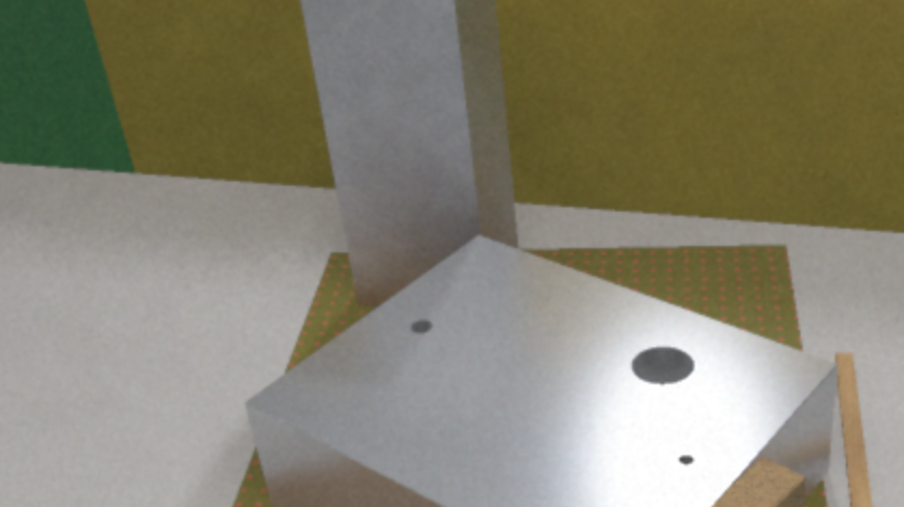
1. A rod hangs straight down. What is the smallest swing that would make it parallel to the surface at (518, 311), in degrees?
90
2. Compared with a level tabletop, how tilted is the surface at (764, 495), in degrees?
1
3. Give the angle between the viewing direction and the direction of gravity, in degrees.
58
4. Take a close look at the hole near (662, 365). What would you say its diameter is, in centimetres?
3
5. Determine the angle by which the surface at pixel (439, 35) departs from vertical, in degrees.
0
